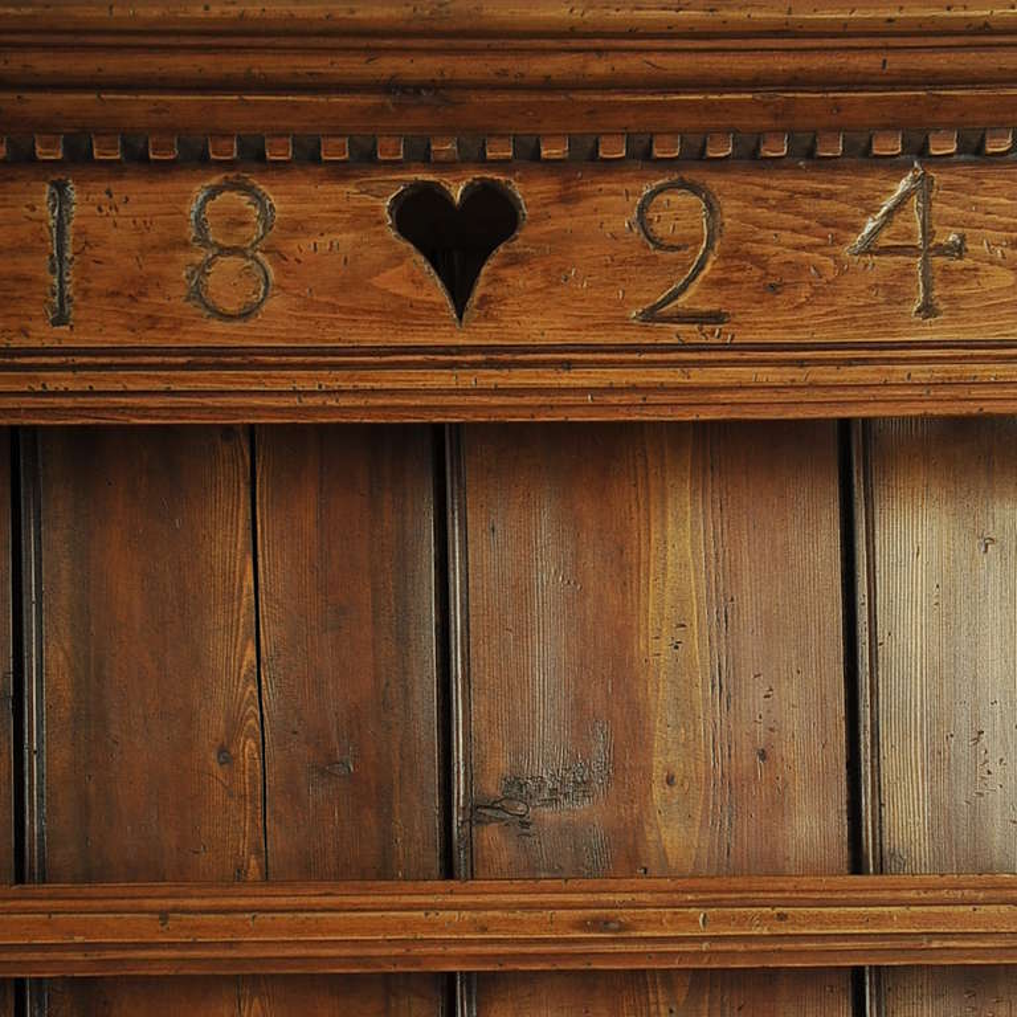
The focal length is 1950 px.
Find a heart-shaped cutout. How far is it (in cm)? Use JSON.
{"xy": [457, 229], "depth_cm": 105.6}
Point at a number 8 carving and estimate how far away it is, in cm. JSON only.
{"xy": [231, 249], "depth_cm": 98.8}
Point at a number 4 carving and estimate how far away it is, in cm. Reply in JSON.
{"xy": [924, 236], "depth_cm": 98.8}
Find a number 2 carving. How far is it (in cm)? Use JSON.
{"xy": [672, 245], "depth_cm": 98.6}
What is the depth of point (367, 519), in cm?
108.8
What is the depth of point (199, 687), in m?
1.081
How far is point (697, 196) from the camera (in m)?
0.988
